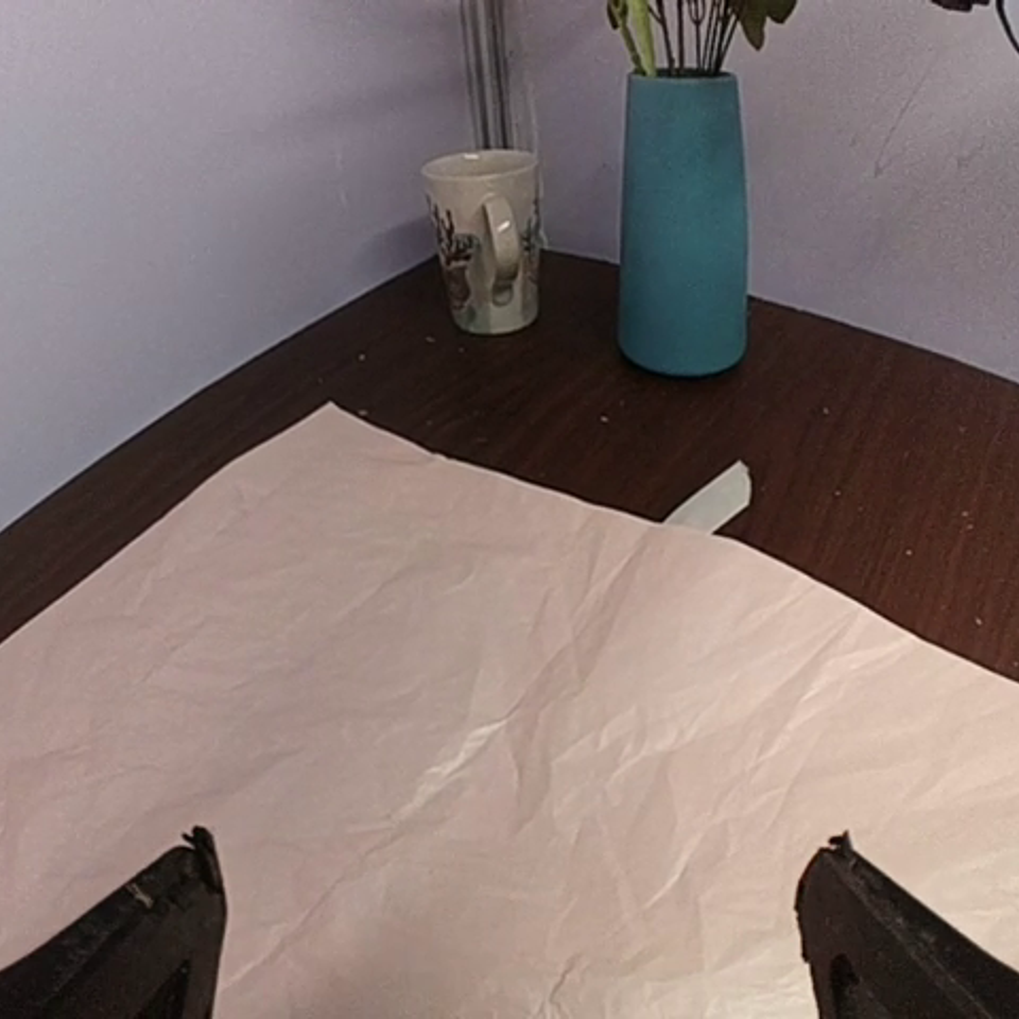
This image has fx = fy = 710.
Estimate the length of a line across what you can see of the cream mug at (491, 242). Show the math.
True size ≈ 8.0 cm
Opposite edges: (438, 245), (540, 241)
Size in pixels = √((540 - 438)² + (245 - 241)²) = 102 px
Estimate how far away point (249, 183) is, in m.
0.53
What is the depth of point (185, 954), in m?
0.08
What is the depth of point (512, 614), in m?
0.35
